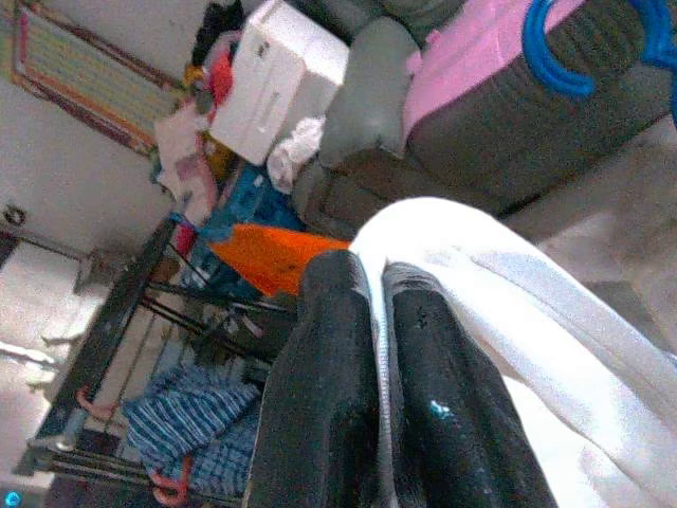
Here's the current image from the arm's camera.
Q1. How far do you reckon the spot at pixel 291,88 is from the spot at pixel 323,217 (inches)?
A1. 13.5 inches

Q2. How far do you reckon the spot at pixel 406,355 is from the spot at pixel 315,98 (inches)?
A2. 45.0 inches

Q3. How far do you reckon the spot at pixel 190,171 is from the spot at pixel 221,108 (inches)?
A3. 10.5 inches

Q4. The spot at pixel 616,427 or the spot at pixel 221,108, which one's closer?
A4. the spot at pixel 616,427

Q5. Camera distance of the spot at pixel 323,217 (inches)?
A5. 46.3 inches

